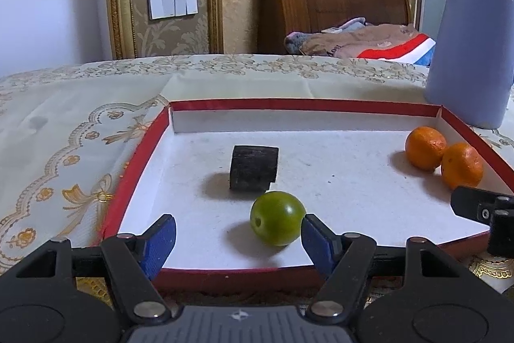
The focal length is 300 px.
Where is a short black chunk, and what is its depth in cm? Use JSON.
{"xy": [253, 169], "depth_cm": 21.2}
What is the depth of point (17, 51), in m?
0.649
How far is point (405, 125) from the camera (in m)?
0.309
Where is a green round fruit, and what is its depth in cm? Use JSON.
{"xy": [276, 218], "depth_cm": 17.1}
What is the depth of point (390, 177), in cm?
24.1
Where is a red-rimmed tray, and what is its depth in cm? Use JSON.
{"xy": [282, 104], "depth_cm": 30.0}
